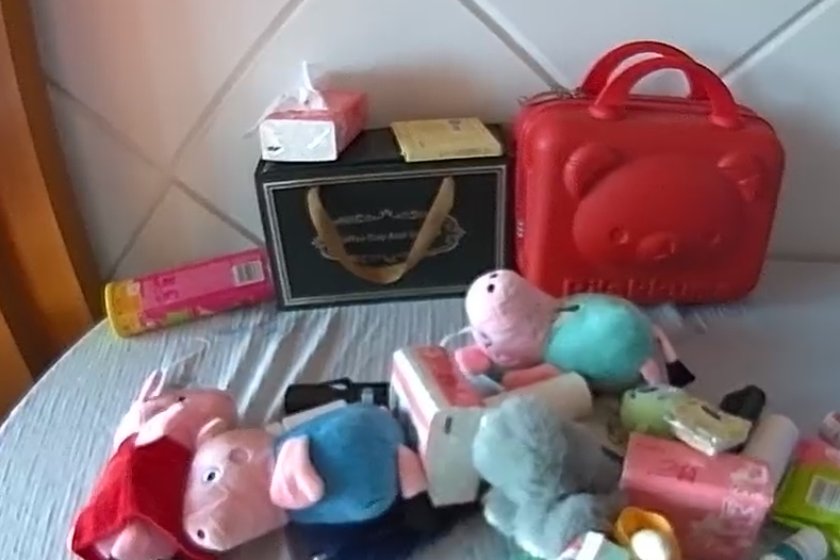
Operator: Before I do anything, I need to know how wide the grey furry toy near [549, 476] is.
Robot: 114 mm
